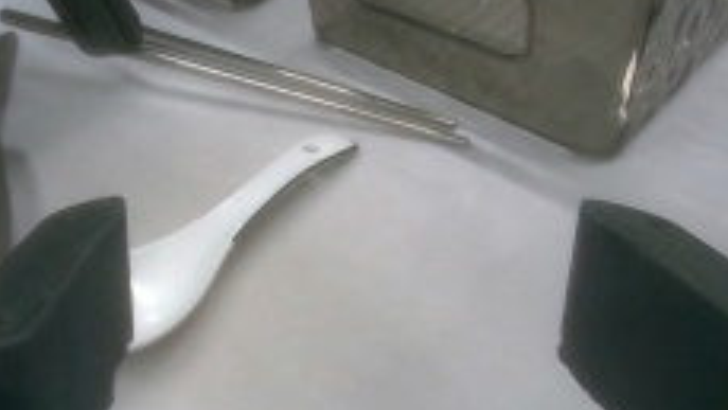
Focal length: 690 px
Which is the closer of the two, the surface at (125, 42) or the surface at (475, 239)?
The surface at (475, 239).

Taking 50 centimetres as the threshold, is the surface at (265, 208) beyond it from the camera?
No.

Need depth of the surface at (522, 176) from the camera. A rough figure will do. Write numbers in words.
Twenty-six centimetres.

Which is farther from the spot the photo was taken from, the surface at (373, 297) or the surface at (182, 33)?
The surface at (182, 33).

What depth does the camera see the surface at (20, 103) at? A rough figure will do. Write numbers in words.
Thirty-two centimetres.

